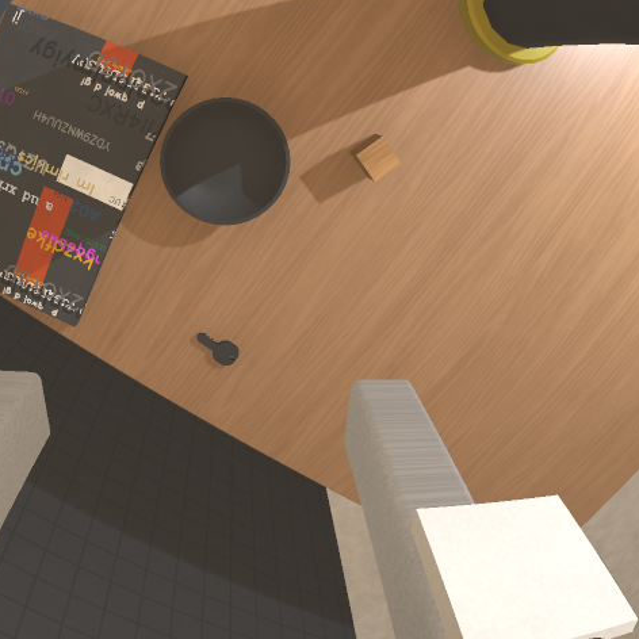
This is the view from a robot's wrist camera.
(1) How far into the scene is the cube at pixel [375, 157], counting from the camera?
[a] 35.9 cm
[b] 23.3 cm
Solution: [a]
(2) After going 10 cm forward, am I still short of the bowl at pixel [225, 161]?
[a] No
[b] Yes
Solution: [b]
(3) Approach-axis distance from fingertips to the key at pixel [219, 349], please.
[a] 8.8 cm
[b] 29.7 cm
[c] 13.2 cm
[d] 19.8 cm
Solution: [b]
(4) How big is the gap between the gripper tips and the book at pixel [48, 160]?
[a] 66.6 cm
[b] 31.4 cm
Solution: [b]
